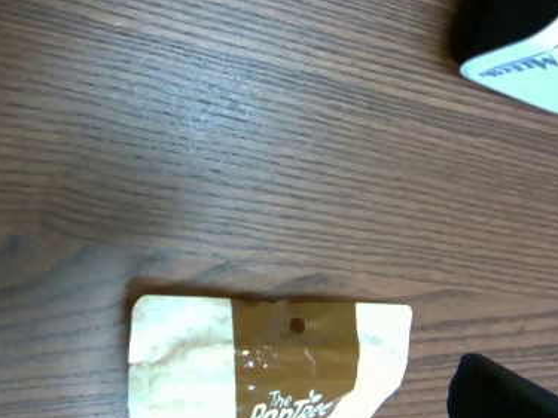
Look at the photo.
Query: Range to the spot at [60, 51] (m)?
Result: Roughly 0.176 m.
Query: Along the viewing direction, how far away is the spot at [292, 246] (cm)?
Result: Roughly 23.5 cm.
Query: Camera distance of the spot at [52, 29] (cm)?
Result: Roughly 17.3 cm.
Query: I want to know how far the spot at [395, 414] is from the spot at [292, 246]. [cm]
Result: Roughly 12.8 cm.
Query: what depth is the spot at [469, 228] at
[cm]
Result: Roughly 27.5 cm.
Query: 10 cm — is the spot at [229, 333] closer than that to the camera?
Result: Nope.
